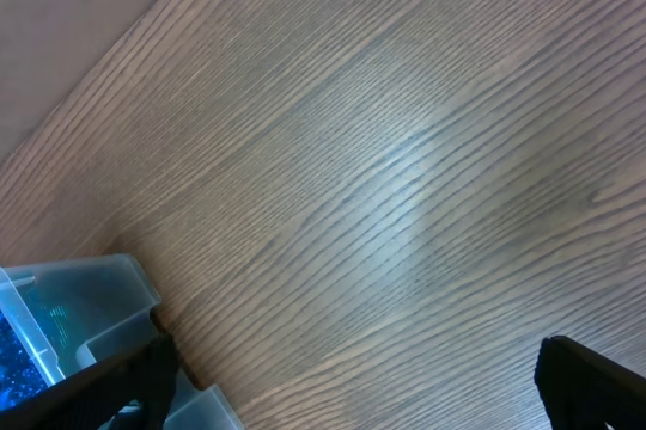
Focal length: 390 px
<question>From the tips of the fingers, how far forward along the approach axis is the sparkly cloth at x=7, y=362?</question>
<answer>15.3 cm</answer>
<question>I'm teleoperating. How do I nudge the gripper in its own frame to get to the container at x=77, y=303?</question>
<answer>left: 24.0 cm; down: 13.5 cm; forward: 19.3 cm</answer>
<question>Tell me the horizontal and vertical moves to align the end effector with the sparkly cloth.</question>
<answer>left: 27.5 cm; down: 16.1 cm</answer>
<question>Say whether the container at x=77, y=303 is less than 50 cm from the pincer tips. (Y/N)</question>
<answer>Y</answer>
